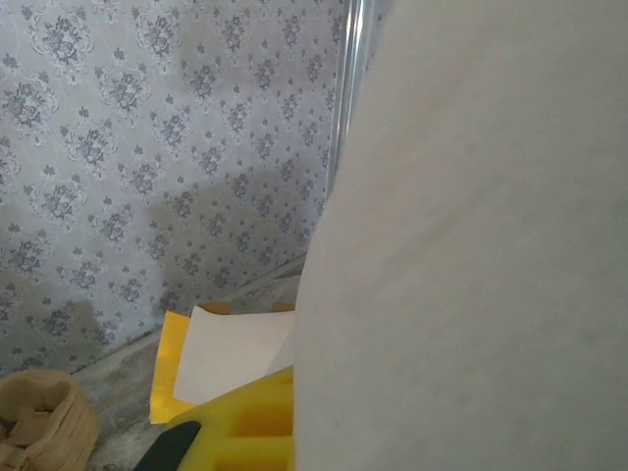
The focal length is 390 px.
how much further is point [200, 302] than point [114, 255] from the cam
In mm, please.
182
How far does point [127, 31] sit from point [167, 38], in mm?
53
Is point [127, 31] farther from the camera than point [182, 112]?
no
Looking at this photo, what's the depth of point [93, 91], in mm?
486
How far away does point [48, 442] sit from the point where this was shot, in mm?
414
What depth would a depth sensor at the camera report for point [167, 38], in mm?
519
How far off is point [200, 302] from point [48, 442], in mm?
391
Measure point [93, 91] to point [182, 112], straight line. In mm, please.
124
